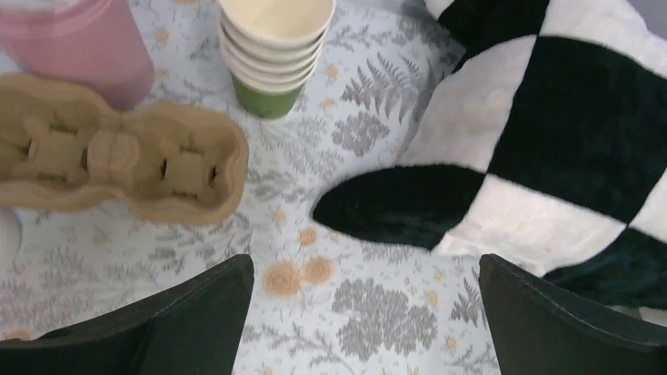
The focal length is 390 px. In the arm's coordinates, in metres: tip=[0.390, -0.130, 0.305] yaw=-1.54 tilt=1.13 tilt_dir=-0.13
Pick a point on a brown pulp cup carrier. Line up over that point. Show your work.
Brown pulp cup carrier: at (78, 154)
Where the gripper would land: (284, 284)
Gap right in the image ≈ -0.194 m
Gap up in the image ≈ 0.112 m
Image right, in the arm's axes = (cos(yaw), sin(yaw)) = (cos(-1.54), sin(-1.54)) = (0.031, -1.000)
Image up, in the arm's axes = (-sin(yaw), cos(yaw)) = (1.000, 0.031)
Move = gap right * image right + gap up * image up = -0.194 * (0.031, -1.000) + 0.112 * (1.000, 0.031) = (0.106, 0.197) m
Target = tip + move = (0.390, -0.130) + (0.106, 0.197) = (0.496, 0.067) m
Distance to move = sqrt(0.106^2 + 0.197^2) = 0.224 m
Already lined up (within 0.02 m)? 0.224 >= 0.02, so no
